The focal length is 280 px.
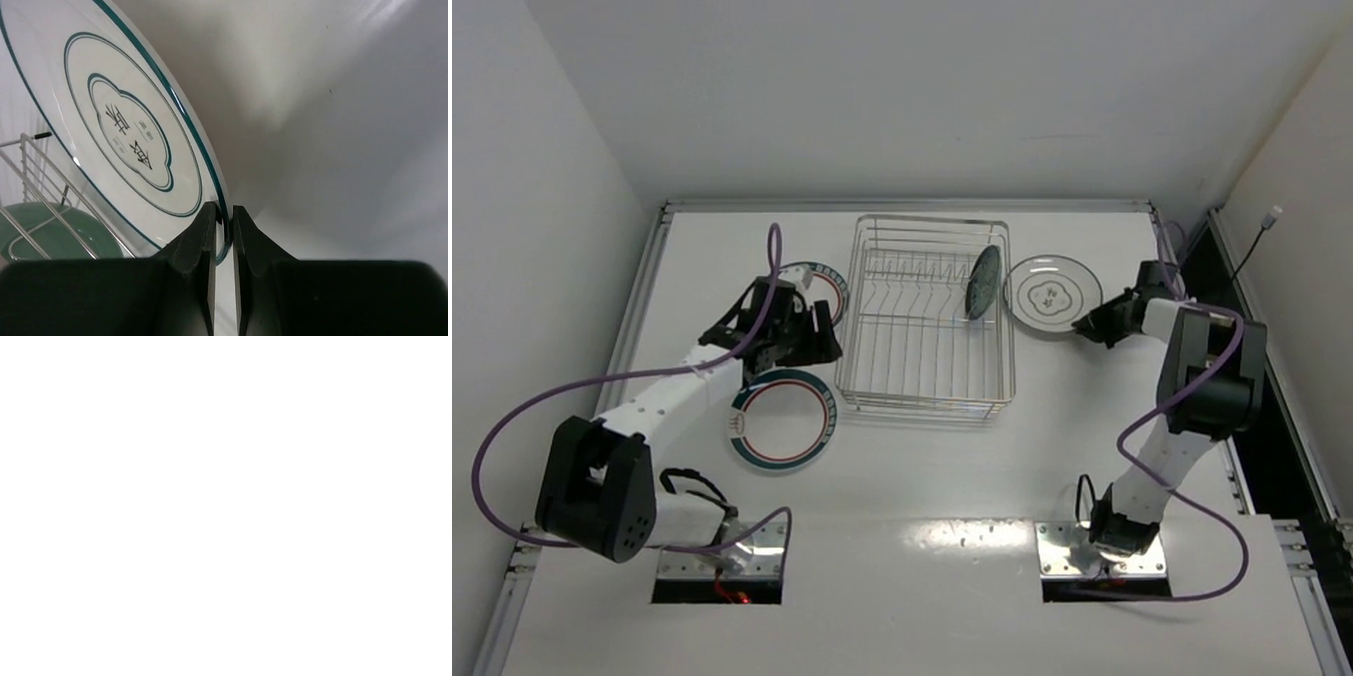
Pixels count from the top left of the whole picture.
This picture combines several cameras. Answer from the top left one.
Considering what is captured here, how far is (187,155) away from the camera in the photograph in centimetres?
17.5

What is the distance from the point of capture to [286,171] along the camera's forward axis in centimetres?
15.1

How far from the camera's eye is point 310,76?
11.9 centimetres

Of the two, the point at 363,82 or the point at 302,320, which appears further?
the point at 363,82

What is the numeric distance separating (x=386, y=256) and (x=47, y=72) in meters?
0.264

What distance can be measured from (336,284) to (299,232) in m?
0.143

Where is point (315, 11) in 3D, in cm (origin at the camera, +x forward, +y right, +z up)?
(10.6, 3.4, 6.2)

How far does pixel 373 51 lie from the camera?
0.103 metres

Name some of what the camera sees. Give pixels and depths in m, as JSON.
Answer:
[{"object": "teal plate", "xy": [33, 224], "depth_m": 0.257}]

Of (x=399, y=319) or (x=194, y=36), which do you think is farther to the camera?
(x=194, y=36)

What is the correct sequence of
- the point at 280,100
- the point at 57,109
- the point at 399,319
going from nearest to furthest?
the point at 399,319 → the point at 280,100 → the point at 57,109

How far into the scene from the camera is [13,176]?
1.373 feet

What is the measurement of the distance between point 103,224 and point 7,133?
0.182 metres

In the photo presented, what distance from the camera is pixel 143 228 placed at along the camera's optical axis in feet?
0.806

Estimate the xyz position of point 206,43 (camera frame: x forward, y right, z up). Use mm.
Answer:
(137, -12, 64)

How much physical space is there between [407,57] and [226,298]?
23.9cm

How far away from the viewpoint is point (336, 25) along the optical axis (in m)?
0.105

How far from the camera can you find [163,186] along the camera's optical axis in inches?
8.19
